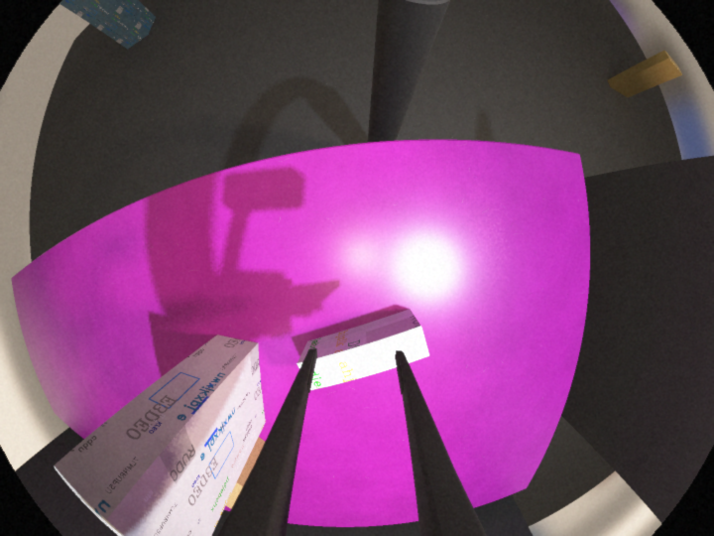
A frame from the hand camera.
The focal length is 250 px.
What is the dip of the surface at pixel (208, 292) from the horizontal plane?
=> about 0 deg
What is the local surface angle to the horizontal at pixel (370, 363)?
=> about 0 deg
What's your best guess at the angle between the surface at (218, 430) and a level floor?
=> about 90 deg
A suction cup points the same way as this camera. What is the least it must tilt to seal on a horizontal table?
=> about 8 deg
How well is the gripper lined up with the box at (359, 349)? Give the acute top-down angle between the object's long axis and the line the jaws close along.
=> about 20 deg
